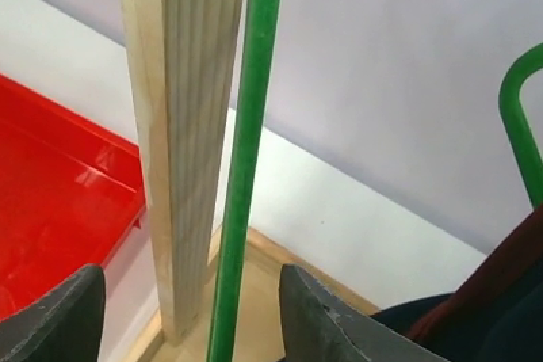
Query: How much more must the gripper move forward for its fingers to be level with the wooden post at pixel (178, 76)?
Result: 64mm
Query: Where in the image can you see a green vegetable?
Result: No green vegetable in view, so I can't say.
